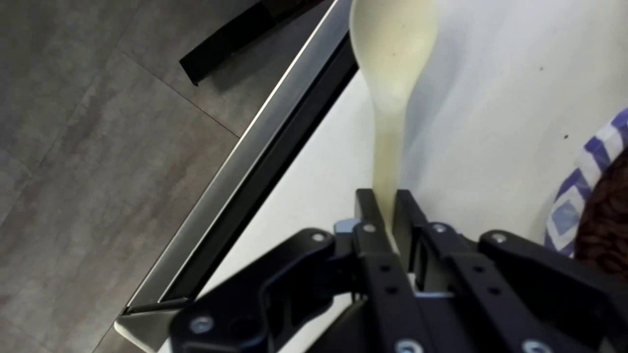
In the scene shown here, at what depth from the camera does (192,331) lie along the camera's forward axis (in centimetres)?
8.1

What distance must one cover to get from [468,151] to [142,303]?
24.3 centimetres

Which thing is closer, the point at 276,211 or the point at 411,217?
the point at 411,217

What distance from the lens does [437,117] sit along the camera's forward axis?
0.186m

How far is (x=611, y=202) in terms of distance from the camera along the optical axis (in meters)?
0.173

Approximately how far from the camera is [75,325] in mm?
1165

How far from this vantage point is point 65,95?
3.537 ft

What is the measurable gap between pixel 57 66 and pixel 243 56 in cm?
55.8

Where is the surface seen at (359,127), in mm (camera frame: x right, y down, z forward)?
(22, -27, 189)

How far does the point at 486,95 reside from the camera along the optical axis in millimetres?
184

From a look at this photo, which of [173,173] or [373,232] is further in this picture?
[173,173]

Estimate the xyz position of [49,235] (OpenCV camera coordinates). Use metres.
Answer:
(-0.843, 0.181, 1.137)

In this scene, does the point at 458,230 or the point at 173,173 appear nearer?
the point at 458,230

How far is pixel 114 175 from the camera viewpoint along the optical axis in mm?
1102

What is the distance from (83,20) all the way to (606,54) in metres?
1.255

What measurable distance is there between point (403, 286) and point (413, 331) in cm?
1.8

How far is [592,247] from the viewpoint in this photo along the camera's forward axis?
0.577 feet
